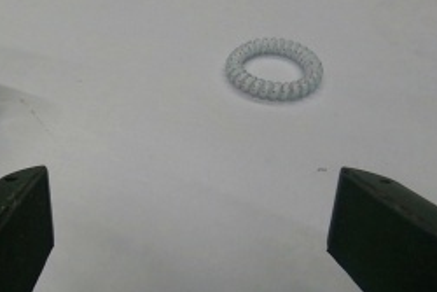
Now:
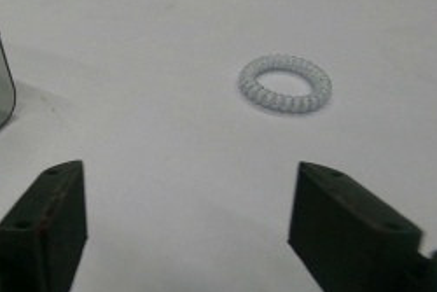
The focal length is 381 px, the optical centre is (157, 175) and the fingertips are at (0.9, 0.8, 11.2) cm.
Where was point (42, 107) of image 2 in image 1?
[21, 109]
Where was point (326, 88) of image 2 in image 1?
[317, 72]
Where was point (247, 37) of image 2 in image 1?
[233, 21]
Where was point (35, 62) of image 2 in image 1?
[13, 61]
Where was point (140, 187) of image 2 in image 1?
[124, 190]
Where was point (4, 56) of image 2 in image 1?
out of view
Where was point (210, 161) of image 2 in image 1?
[197, 158]
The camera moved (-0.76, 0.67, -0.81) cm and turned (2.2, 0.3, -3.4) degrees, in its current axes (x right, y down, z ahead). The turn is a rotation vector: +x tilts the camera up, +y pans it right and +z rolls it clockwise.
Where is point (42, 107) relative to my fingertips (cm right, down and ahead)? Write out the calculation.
Same point in image 1: (21, 109)
Lens distortion: small
With the camera's turn undone = (21, 109) rotated by (-2.2, -0.3, 3.4) degrees = (23, 116)
Shift in x = 23 − 42 = -19 px
Pixels from centre = 23 − 157 = -134 px
Depth = (focal length × move right − pixels from centre × move ahead) / shift = (381 × (-0.76) − (-134) × (-0.81)) / (-19) = (-289.56 − 108.54) / (-19) = -398.1 / (-19) = 21.0 cm
Right of the camera = (x − centre x) × depth / focal length = (42 − 157) × 21.0 / 381 = -6.3 cm
Down from the camera = (y − centre y) × depth / focal length = (107 − 175) × 21.0 / 381 = -3.7 cm
From the fingertips = (right, down, depth) − fingertips = (-6.3, -3.7, 21.0) − (0.9, 0.8, 11.2) = (-7.2, -4.5, 9.8) cm
If I closed now, would that point be between the fingertips? no
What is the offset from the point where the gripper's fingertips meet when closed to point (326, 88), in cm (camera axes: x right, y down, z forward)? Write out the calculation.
Same point in image 1: (317, 72)
Lens distortion: small
With the camera's turn undone = (317, 72) rotated by (-2.2, -0.3, 3.4) degrees = (319, 97)
Shift in y = 97 − 88 = 9 px, too small to triangulate
Estimated depth ≈ 22.2 cm
Right of the camera = (x − centre x) × depth / focal length = (326 − 157) × 22.2 / 381 = 9.8 cm
Down from the camera = (y − centre y) × depth / focal length = (88 − 175) × 22.2 / 381 = -5.1 cm
From the fingertips = (right, down, depth) − fingertips = (9.8, -5.1, 22.2) − (0.9, 0.8, 11.2) = (8.9, -5.9, 11.0) cm
If I closed now, would that point be between the fingertips? no
